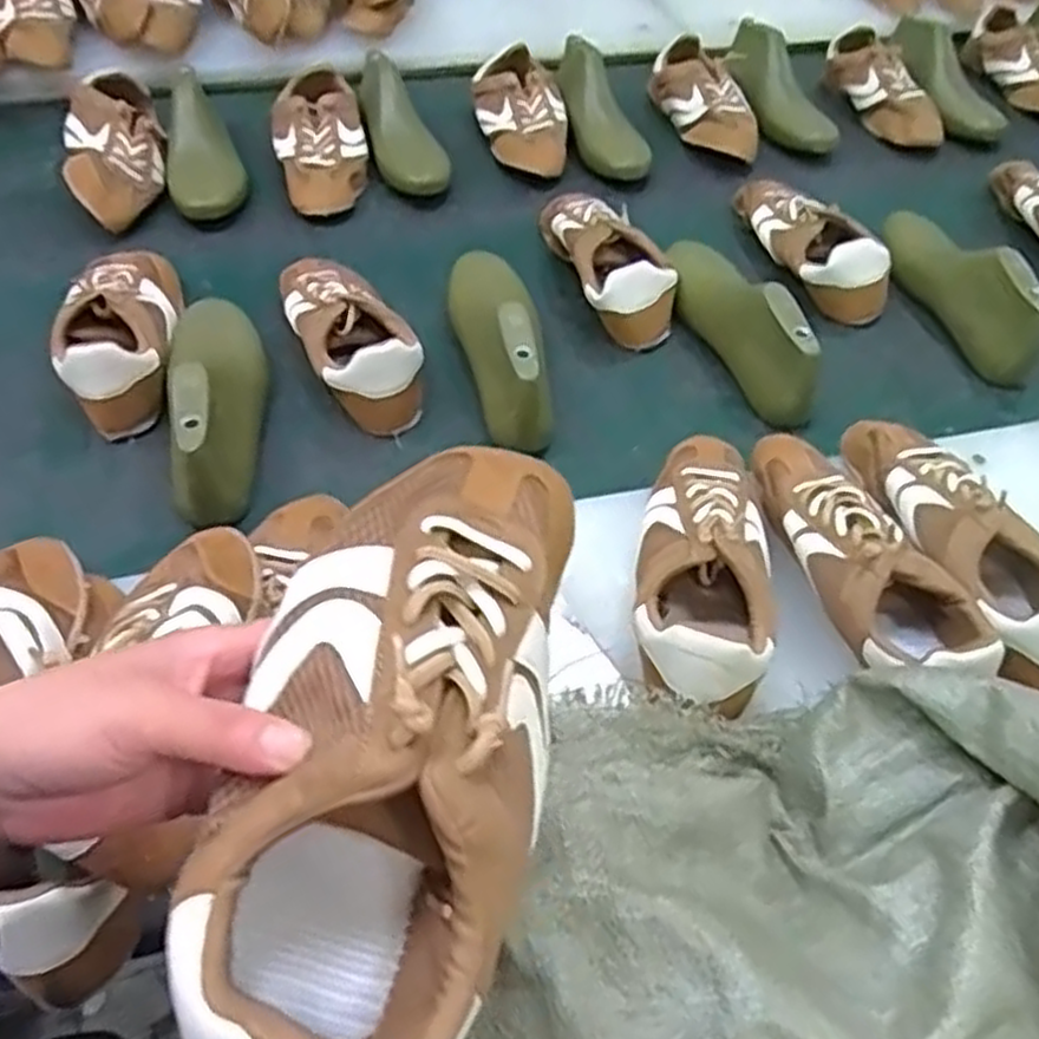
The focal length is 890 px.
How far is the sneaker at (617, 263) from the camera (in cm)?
95.7
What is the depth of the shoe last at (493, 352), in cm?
85.0
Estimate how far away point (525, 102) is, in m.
1.129
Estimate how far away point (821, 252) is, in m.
0.974
